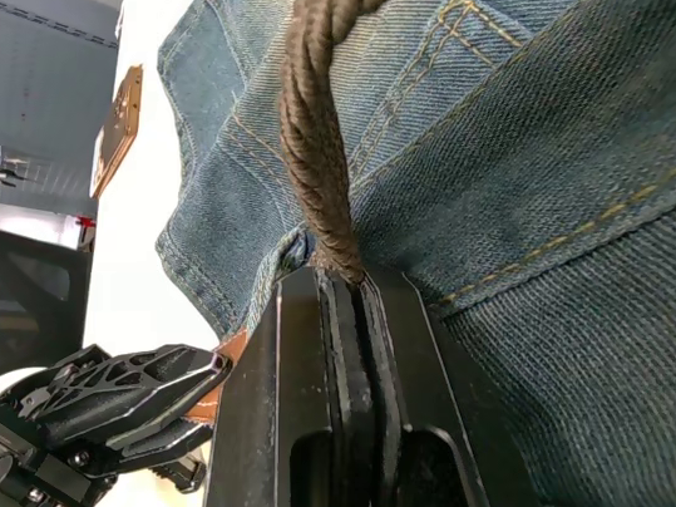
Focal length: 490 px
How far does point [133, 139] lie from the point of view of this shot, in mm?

The depth is 482 millimeters.

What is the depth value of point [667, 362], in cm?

6.8 centimeters from the camera.

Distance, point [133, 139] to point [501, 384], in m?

I get 0.480 meters.

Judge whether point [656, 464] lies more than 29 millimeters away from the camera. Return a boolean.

true

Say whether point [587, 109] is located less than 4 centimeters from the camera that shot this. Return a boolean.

false

